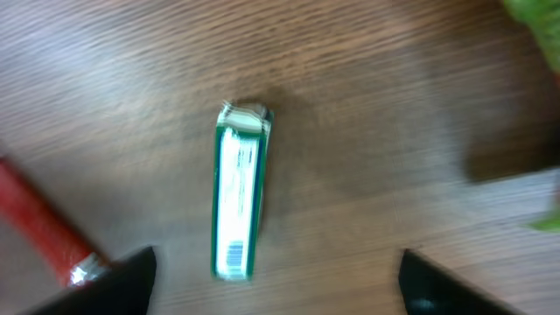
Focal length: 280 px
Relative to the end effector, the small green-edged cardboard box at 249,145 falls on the left.
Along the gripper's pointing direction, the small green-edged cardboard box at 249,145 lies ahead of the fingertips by 5.5 centimeters.
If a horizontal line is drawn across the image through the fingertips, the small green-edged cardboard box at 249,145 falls above it.
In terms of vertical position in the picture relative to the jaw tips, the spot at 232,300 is further down.
